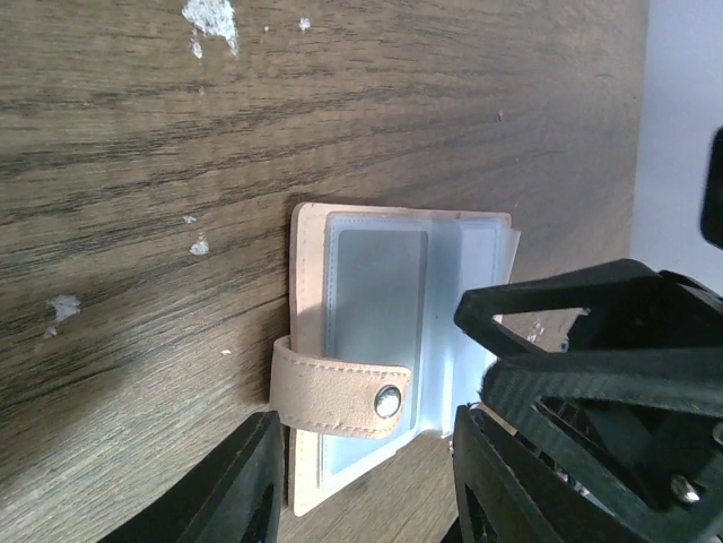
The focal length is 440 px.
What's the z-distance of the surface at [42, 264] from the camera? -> 87mm
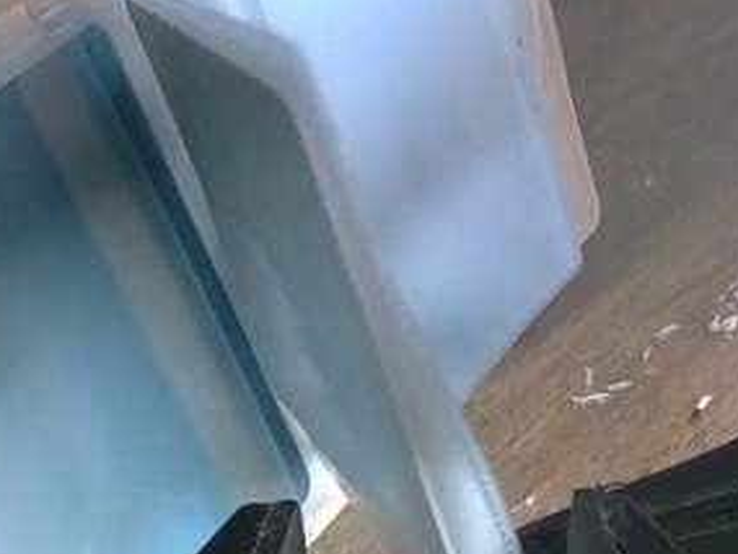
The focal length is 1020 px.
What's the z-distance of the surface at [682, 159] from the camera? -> 265mm
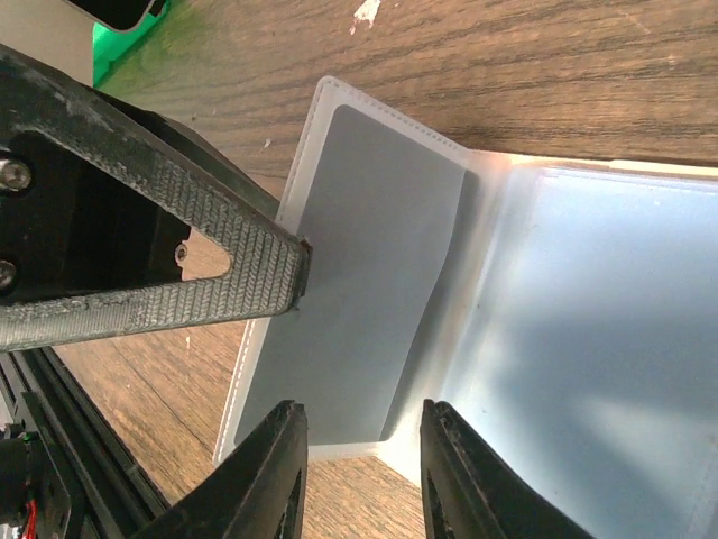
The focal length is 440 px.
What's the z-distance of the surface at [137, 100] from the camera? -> 360mm
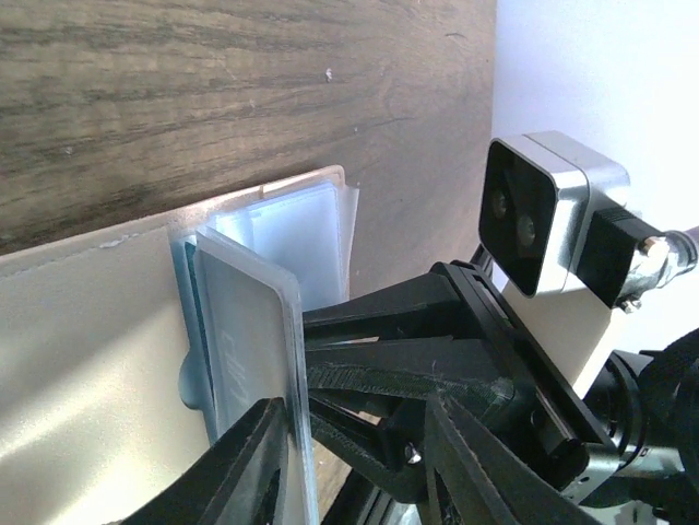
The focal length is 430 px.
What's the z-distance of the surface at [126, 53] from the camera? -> 105mm
